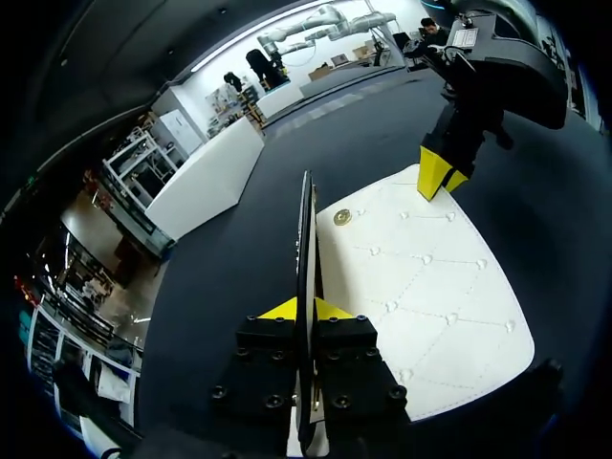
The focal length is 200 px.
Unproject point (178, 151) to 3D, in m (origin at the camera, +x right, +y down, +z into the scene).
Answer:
(-2.840, -1.709, 3.639)

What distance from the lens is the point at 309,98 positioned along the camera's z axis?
116.0 centimetres

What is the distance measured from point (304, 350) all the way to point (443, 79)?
86.1cm

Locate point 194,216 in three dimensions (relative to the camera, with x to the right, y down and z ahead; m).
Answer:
(-0.310, -0.032, 0.505)

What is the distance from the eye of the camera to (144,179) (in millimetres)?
2601

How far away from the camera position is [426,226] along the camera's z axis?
0.146 m

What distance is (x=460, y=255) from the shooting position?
112mm

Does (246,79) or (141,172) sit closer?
(141,172)

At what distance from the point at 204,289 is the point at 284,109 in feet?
4.527

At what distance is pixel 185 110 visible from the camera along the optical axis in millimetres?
3938

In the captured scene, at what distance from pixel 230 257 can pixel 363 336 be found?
30.9cm

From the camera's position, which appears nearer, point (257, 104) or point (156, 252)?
point (257, 104)

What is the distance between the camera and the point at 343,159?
37.7 centimetres

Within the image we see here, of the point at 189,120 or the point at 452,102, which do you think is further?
the point at 189,120

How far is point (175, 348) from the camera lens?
0.829 ft

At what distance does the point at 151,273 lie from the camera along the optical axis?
9.264 ft

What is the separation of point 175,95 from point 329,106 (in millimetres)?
5430
